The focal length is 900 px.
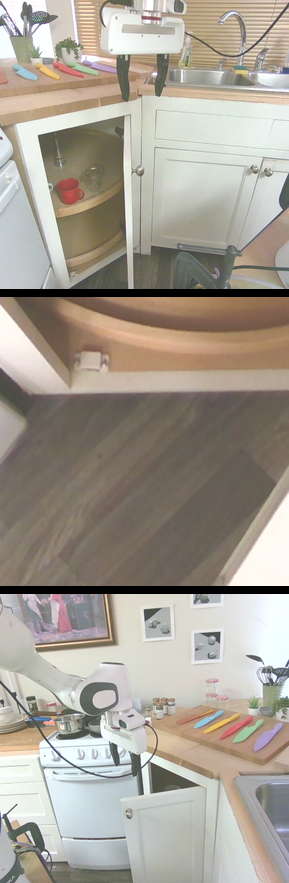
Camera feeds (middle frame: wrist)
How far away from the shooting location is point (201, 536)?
1.098m

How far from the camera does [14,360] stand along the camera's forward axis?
0.872m

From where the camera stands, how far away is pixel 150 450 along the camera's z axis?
1113mm

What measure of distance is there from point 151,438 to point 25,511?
0.587ft

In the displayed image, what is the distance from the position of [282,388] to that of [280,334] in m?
0.108

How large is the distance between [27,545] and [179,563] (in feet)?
0.619

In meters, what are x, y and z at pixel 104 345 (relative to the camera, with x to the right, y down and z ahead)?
(-0.045, -0.108, 1.022)

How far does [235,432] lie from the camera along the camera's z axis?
3.643 ft

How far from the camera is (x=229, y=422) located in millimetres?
1112

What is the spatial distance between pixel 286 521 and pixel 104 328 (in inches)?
27.80

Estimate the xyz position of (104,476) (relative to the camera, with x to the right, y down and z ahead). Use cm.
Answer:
(-5.0, 4.4, 111.1)

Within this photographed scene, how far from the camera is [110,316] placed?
97.5 centimetres

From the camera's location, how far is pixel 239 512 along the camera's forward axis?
109.8 cm

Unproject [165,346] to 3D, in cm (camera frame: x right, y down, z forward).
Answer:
(2.3, -10.4, 99.7)

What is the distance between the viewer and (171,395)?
3.669ft

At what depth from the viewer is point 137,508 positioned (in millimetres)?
1106

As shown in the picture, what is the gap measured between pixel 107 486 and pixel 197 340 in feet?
0.748
